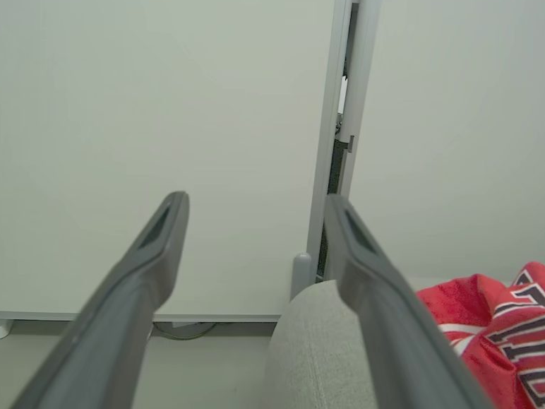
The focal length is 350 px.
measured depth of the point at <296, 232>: 748 mm
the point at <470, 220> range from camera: 771 mm
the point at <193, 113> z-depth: 631 mm
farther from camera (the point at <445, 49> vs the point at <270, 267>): The point at <270, 267>
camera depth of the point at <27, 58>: 565 mm
